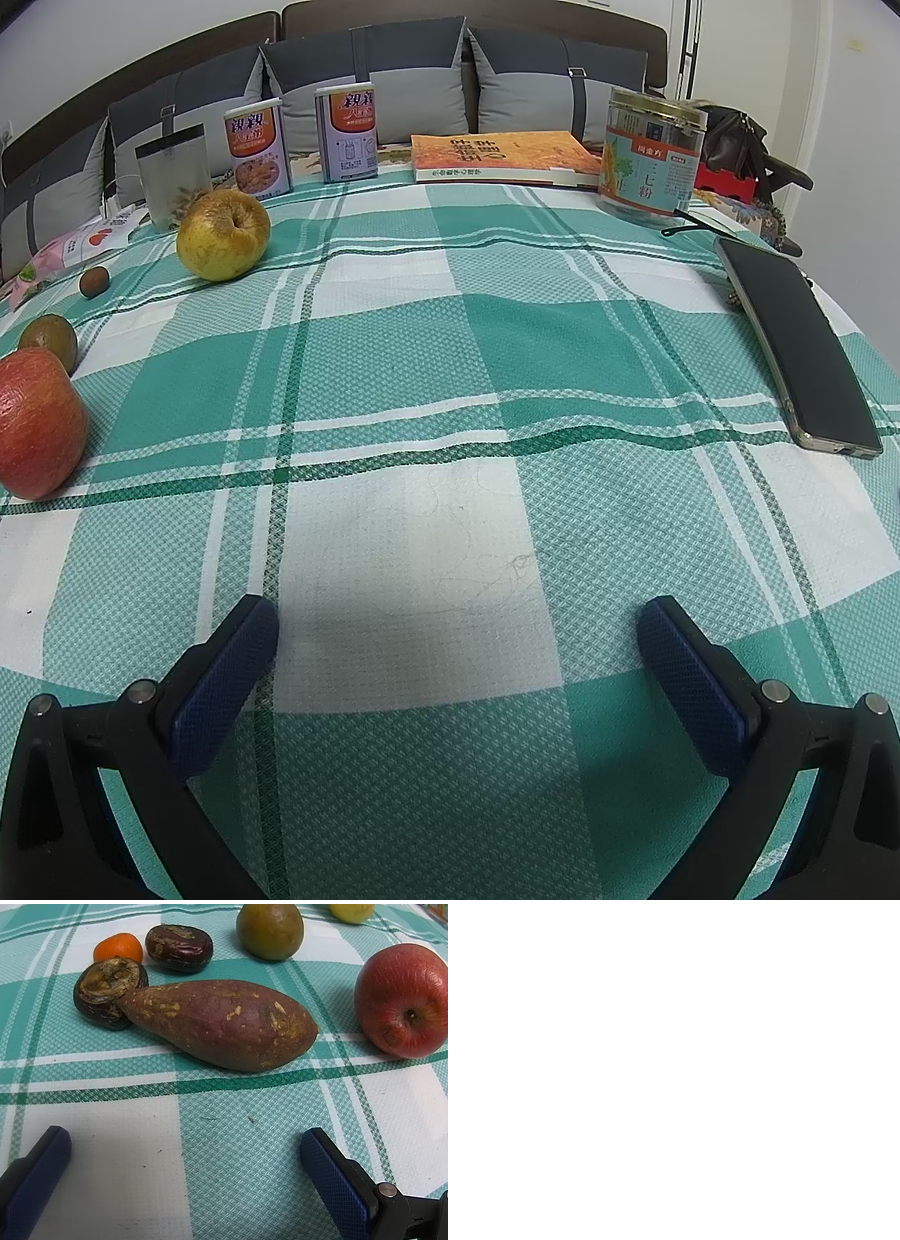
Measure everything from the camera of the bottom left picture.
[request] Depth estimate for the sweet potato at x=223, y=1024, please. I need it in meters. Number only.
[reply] 0.108
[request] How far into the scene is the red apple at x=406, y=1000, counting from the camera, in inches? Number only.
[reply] 4.1
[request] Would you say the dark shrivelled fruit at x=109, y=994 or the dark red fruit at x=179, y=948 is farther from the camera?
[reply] dark red fruit
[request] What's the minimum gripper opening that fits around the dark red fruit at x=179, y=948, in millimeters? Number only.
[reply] 44
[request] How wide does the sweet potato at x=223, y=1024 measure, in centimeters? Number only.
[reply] 3.6
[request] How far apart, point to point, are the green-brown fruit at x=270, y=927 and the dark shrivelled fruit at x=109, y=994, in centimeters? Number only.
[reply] 11.0
